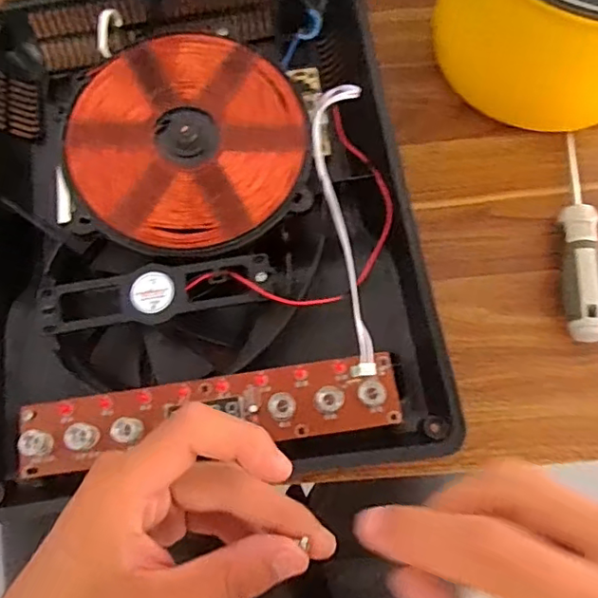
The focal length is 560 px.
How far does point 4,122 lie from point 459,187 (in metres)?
0.32

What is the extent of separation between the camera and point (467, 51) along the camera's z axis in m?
0.38

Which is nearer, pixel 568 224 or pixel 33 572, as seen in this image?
pixel 33 572

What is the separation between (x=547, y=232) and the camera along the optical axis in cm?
38.1

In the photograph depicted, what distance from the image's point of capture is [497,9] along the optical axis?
35.5 centimetres

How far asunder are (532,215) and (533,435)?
0.468ft

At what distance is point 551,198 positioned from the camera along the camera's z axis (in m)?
0.39

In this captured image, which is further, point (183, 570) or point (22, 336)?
point (22, 336)

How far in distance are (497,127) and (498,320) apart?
140 mm

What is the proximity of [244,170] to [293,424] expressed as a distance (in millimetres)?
158

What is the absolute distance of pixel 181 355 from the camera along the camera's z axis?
34.2 cm

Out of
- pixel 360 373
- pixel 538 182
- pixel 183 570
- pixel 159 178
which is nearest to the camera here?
pixel 183 570

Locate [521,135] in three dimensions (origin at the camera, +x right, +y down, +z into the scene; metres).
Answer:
(0.156, -0.116, 0.403)

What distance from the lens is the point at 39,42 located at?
395mm

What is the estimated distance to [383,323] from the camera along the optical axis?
0.35 meters

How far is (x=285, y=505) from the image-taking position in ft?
0.71

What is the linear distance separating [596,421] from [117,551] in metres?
0.29

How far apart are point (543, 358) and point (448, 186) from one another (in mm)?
129

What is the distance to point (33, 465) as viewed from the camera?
306mm

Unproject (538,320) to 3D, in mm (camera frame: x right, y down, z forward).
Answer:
(153, 13, 371)

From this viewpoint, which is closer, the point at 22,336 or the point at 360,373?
the point at 360,373

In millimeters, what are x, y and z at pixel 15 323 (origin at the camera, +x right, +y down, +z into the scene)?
(-178, 15, 344)

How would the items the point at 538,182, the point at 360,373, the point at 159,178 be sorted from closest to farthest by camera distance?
1. the point at 360,373
2. the point at 159,178
3. the point at 538,182
